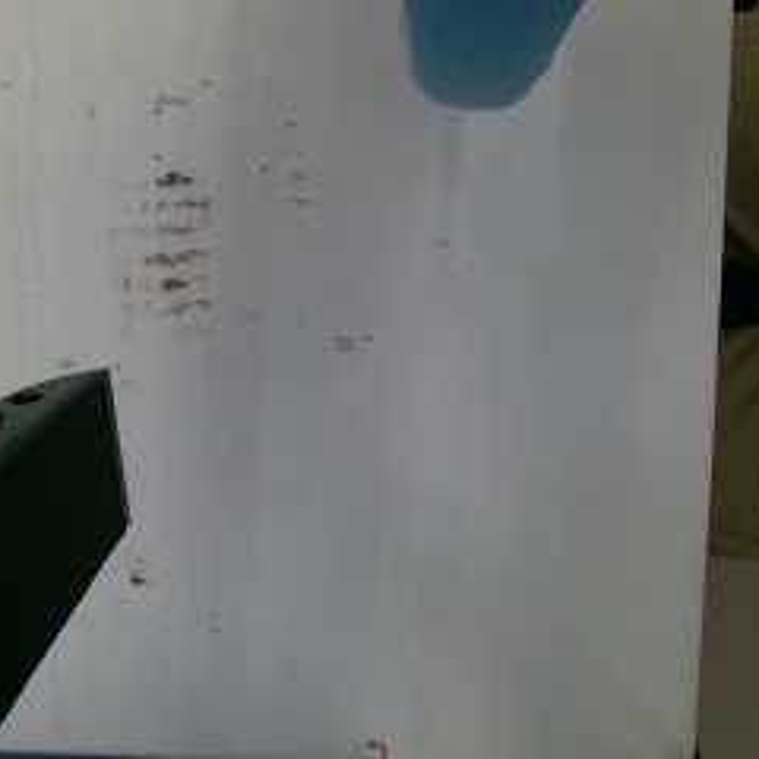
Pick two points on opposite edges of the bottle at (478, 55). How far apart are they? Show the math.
True size ≈ 6.1 cm
Edges: (409, 55), (551, 55)
Size in pixels = 551 − 409 = 142 px
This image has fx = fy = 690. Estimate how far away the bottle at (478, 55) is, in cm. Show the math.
Distance from the camera = focal length × true size ÷ size in pixels = 690 × 6.1 ÷ 142 = 29.6 cm
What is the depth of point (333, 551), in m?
0.311
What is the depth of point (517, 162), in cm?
29.6
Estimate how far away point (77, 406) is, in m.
0.088
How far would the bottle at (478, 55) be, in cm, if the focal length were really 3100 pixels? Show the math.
Distance from the camera = focal length × true size ÷ size in pixels = 3100 × 6.1 ÷ 142 = 133.2 cm
